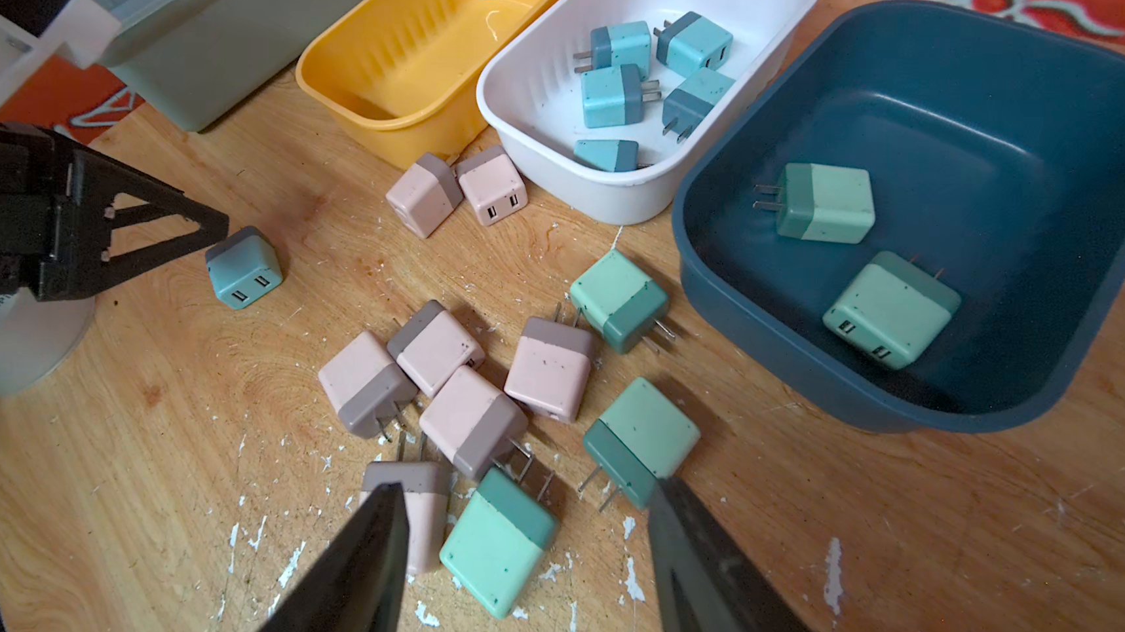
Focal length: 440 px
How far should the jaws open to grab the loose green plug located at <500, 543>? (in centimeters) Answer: Width-wise, the loose green plug located at <500, 543> comes in at 4.1 cm.
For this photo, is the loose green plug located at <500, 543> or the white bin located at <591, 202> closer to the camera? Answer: Of the loose green plug located at <500, 543> and the white bin located at <591, 202>, the lower depth value goes to the loose green plug.
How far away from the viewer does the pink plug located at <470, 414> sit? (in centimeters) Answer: Relative to the camera, the pink plug located at <470, 414> sits at a depth of 23.6 cm.
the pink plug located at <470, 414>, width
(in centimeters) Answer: The estimated width of the pink plug located at <470, 414> is 4.7 cm.
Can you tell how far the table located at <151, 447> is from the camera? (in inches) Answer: From the viewpoint of this photo, the table located at <151, 447> is 11.5 in away.
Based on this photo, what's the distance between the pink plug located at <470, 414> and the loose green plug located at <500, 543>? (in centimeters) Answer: As the crow flies, the pink plug located at <470, 414> to the loose green plug located at <500, 543> is 5.8 cm.
